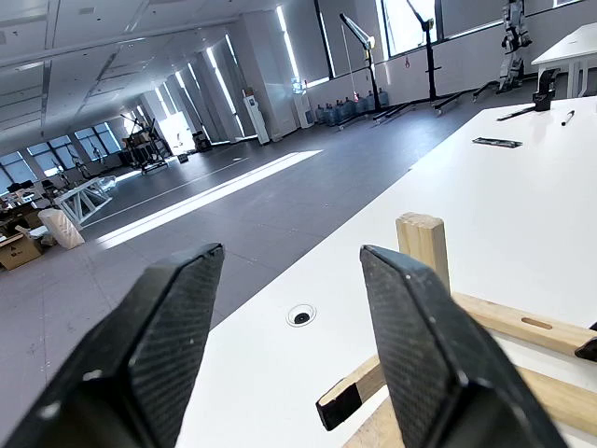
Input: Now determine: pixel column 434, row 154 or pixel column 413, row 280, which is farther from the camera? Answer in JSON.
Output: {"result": "pixel column 434, row 154"}
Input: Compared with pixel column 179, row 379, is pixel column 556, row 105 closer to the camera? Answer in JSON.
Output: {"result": false}
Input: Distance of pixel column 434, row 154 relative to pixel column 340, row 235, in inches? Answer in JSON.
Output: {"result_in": 21.0}
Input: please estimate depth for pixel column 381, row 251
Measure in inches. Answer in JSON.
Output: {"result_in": 3.4}
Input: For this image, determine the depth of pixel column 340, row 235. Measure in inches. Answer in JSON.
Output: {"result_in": 27.8}
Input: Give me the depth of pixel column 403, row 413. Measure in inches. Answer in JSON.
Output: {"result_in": 2.7}
